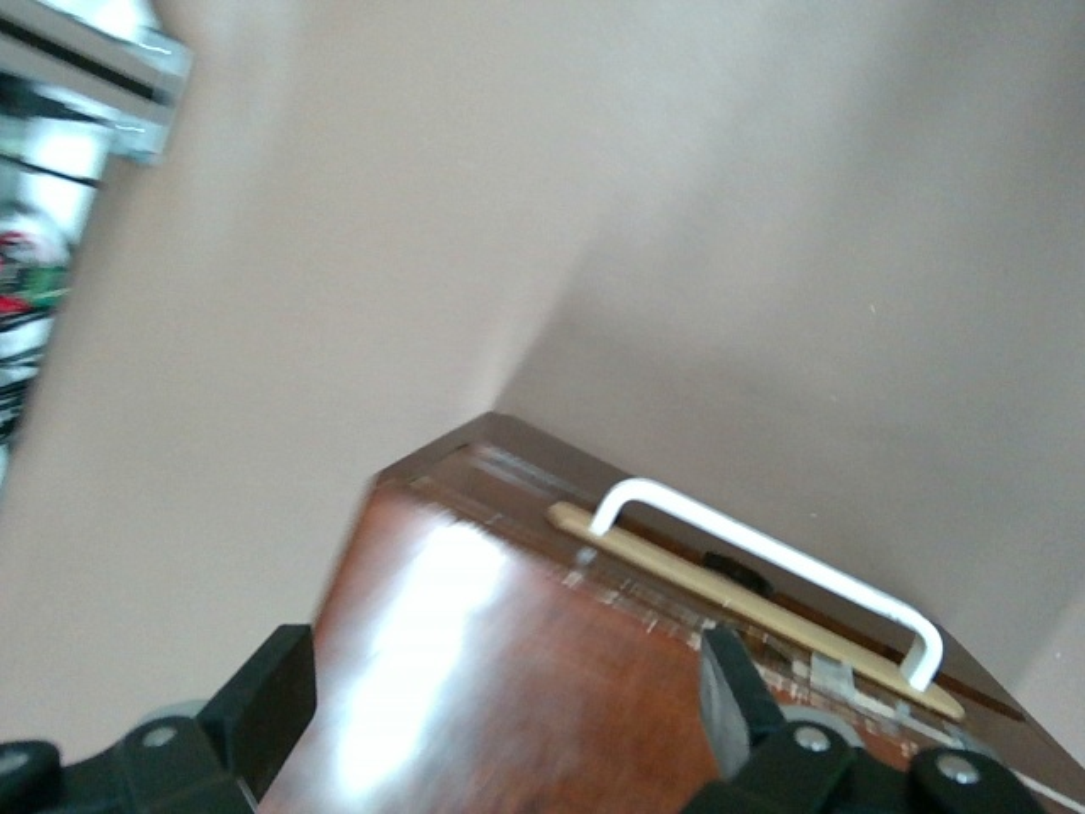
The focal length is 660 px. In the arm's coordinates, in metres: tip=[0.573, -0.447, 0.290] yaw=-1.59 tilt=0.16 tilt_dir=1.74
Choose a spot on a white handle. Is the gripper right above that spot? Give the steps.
White handle: at (763, 551)
Spot straight below the gripper: (584, 486)
Error right in the picture ~ 0.086 m
Error up in the picture ~ -0.017 m
Picture right, in the arm's axes = (cos(yaw), sin(yaw)) = (cos(-1.59), sin(-1.59)) = (-0.019, -1.000)
Picture up, in the arm's axes = (-sin(yaw), cos(yaw)) = (1.000, -0.019)
Move = error right * picture right + error up * picture up = 0.086 * (-0.019, -1.000) + (-0.017) * (1.000, -0.019) = (-0.019, -0.086) m
Target = tip + move = (0.573, -0.447) + (-0.019, -0.086) = (0.554, -0.533) m
Length of the move = sqrt((-0.019)**2 + (-0.086)**2) = 0.088 m
Lined up (within 0.02 m)? 0.088 >= 0.02, so no
